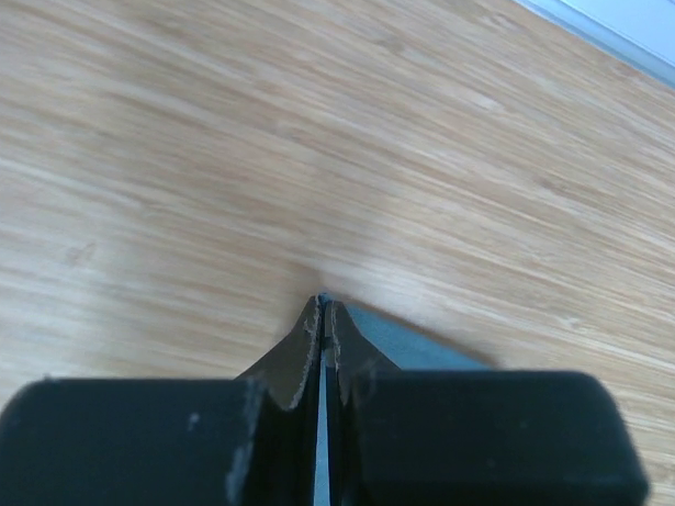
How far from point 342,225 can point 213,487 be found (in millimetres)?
130

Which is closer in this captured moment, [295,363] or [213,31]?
[295,363]

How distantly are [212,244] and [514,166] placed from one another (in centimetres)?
11.6

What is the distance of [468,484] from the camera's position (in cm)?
2.9

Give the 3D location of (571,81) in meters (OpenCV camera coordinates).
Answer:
(0.089, -0.065, 0.163)

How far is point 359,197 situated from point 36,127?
0.340ft

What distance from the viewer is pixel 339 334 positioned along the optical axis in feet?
0.36

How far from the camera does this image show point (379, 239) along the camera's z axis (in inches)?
6.28

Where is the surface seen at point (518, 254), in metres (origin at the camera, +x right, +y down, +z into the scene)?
(0.073, 0.000, 0.173)

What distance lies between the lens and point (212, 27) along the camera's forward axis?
13.3cm

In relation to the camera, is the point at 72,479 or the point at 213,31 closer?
the point at 72,479

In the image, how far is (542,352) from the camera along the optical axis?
186mm

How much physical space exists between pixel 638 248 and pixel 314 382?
0.17m

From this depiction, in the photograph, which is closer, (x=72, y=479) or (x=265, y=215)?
(x=72, y=479)

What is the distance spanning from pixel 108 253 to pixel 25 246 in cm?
2.4

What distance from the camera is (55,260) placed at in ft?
0.45

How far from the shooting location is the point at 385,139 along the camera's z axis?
5.99 inches

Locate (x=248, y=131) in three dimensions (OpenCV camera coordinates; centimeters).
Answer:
(-2.9, -4.0, 14.2)

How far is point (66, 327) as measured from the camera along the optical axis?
14.2 cm

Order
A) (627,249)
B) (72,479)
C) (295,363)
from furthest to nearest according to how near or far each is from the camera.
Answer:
(627,249)
(295,363)
(72,479)

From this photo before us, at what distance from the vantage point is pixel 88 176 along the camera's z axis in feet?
0.44

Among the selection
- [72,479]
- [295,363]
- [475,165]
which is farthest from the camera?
[475,165]

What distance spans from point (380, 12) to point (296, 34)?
0.096 ft
